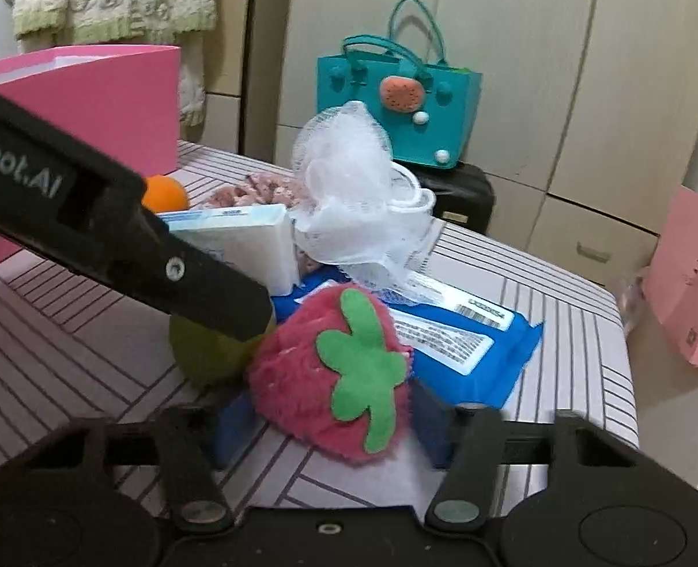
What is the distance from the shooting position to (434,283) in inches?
8.88

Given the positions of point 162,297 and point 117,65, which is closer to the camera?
point 162,297

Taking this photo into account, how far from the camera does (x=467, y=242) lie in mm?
321

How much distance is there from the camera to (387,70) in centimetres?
74.1

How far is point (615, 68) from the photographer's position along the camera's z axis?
74.5cm

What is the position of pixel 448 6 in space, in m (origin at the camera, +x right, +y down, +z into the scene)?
(0.229, -0.618, 0.796)

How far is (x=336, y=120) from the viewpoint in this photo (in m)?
0.199

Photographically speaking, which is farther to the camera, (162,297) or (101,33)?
(101,33)

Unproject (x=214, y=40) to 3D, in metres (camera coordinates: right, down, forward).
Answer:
(-0.389, -0.727, 1.086)

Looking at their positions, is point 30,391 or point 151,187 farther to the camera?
point 151,187

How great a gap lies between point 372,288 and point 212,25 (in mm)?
1086

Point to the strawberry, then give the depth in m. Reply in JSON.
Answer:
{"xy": [335, 370], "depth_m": 0.141}

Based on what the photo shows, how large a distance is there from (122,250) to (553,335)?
237 mm

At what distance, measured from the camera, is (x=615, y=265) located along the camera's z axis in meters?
0.982

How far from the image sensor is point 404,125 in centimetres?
79.2

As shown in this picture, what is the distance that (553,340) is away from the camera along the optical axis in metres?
0.235

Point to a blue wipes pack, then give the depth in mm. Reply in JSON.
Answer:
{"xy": [456, 341], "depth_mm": 178}

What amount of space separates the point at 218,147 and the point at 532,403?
1.284 m

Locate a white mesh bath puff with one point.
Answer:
(358, 197)

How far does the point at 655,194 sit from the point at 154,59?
1081 mm
